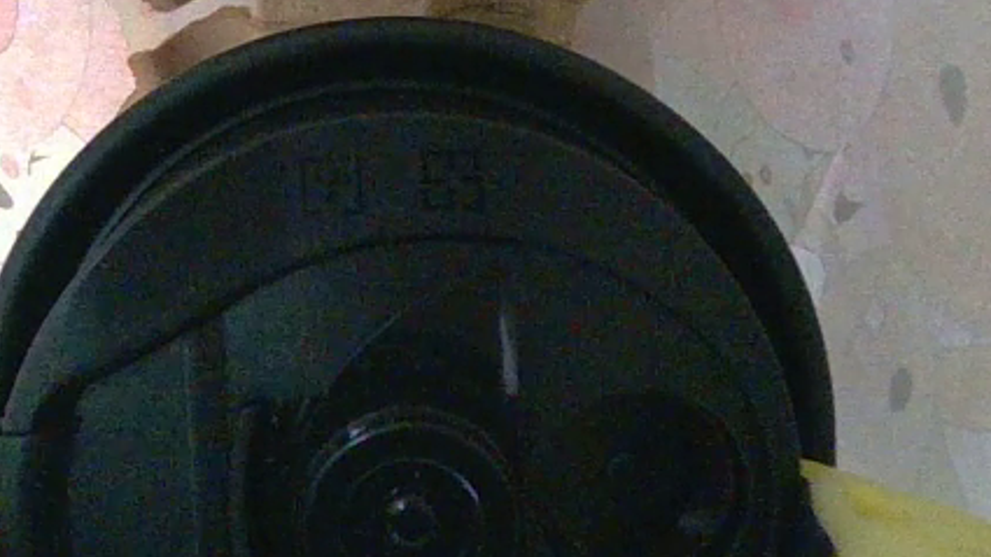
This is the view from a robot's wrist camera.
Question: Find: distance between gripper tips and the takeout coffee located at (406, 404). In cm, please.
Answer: ~2.5 centimetres

